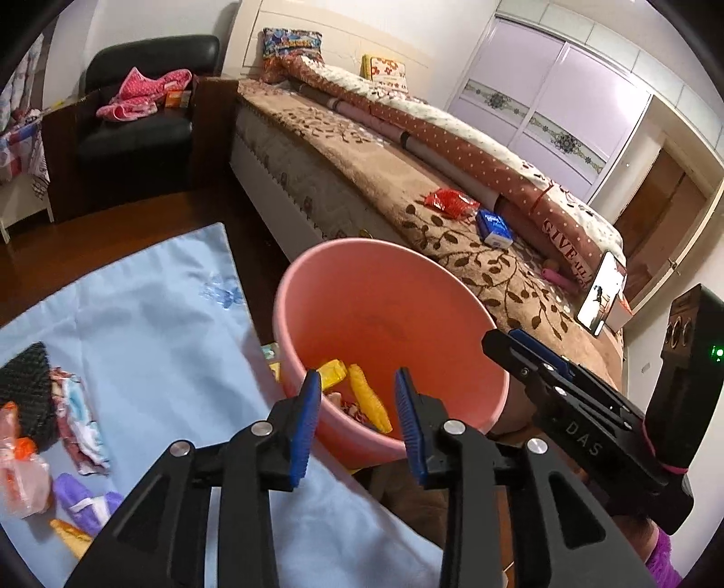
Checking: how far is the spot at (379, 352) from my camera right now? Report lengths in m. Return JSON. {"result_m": 0.397}
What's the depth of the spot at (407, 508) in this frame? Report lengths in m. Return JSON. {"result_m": 0.344}
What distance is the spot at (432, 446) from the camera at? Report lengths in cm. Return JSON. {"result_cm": 7.3}
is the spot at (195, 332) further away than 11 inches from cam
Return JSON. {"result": false}
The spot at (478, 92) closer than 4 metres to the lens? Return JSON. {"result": true}
